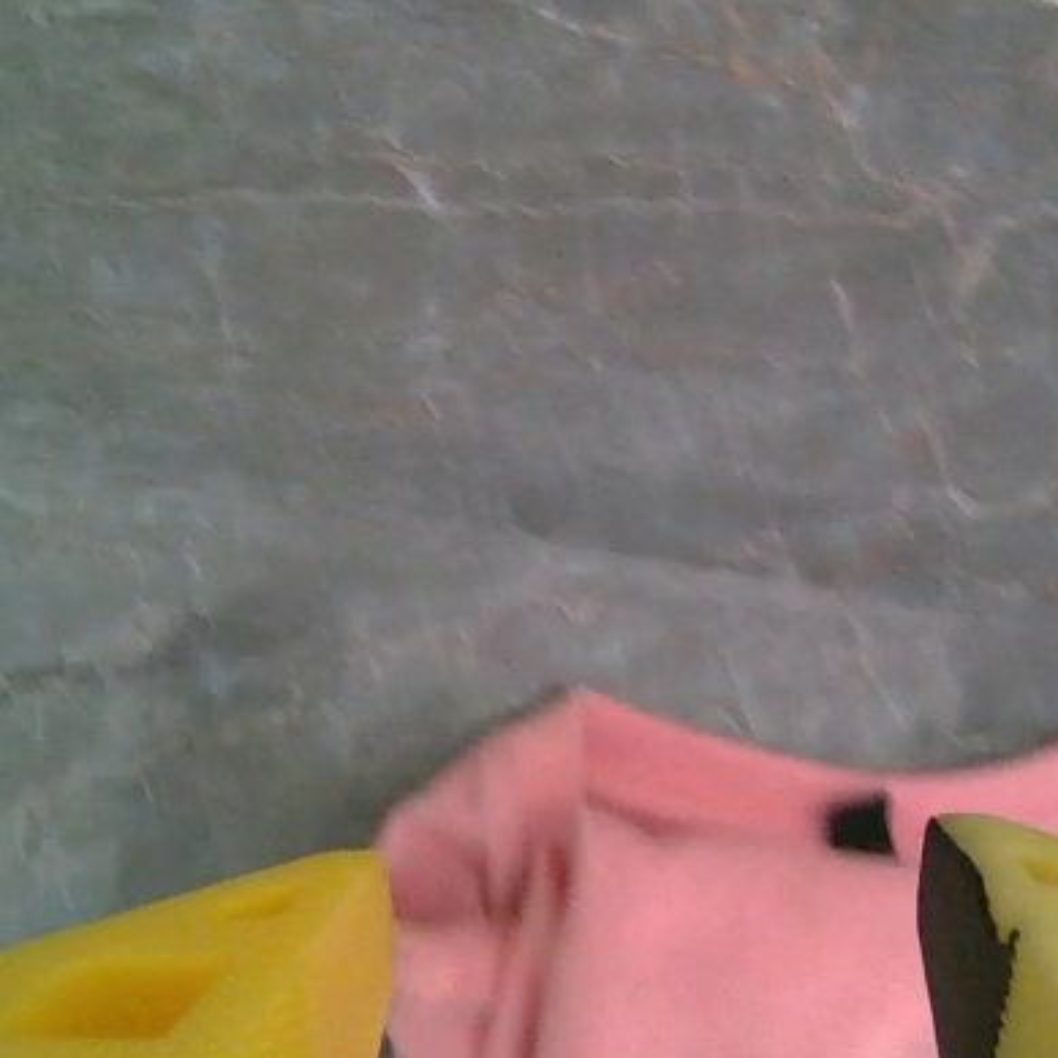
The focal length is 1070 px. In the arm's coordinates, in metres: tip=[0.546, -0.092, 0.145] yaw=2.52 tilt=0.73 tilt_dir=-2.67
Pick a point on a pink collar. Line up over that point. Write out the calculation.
Pink collar: at (708, 784)
Where the gripper would land: (419, 768)
Offset right in the image: about 0.059 m
Offset up in the image: about -0.006 m
Image right, in the arm's axes = (cos(yaw), sin(yaw)) = (cos(2.52), sin(2.52)) = (-0.813, 0.582)
Image up, in the arm's axes = (-sin(yaw), cos(yaw)) = (-0.582, -0.813)
Move = offset right * image right + offset up * image up = 0.059 * (-0.813, 0.582) + (-0.006) * (-0.582, -0.813) = (-0.044, 0.039) m
Goal = tip + move = (0.546, -0.092) + (-0.044, 0.039) = (0.502, -0.053) m
Distance to move = sqrt((-0.044)^2 + 0.039^2) = 0.059 m
Lined up already (within 0.02 m)? 0.059 >= 0.02, so no
